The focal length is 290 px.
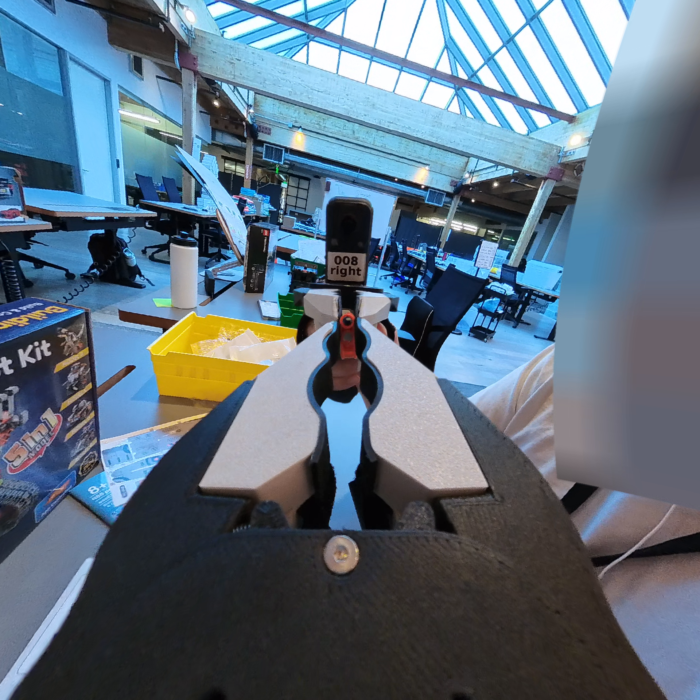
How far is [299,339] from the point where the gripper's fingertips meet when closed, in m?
0.10

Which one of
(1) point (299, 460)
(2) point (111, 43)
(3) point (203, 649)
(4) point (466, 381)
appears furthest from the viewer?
(2) point (111, 43)

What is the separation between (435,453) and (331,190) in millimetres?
4056

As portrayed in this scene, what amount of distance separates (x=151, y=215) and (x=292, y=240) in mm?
1432

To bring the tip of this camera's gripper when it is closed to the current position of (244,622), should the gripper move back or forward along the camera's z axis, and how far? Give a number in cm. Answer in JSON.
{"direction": "back", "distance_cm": 11.0}

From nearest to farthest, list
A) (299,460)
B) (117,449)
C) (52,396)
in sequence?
1. (299,460)
2. (52,396)
3. (117,449)

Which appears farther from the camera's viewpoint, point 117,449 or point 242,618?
point 117,449

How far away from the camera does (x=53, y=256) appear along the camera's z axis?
3.27 meters

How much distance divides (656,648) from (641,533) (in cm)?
7.6

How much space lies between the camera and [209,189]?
3.802 feet

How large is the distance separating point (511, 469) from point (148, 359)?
30.11 inches

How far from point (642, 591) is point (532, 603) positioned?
0.31 meters

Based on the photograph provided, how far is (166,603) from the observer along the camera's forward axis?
45 mm

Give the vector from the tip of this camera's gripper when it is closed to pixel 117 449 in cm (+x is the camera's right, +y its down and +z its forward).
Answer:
(-33.7, 15.9, 27.4)

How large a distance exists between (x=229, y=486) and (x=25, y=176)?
653.5 cm

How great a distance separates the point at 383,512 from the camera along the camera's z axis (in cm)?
39.2

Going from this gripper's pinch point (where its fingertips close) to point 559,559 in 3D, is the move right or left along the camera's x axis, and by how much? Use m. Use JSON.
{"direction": "right", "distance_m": 0.038}

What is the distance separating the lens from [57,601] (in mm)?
270

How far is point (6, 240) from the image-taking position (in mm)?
1544

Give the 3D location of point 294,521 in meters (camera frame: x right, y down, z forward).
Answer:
(-0.068, 0.209, 0.359)

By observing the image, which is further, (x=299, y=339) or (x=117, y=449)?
(x=117, y=449)

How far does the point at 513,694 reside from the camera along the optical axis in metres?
0.04

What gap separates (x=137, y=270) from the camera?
3.13m

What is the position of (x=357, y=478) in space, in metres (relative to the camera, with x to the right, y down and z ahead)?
(0.012, 0.199, 0.454)

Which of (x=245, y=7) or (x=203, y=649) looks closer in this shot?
(x=203, y=649)

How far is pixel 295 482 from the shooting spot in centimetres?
6.9

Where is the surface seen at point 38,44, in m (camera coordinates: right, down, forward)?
(-4.143, -4.055, 3.901)
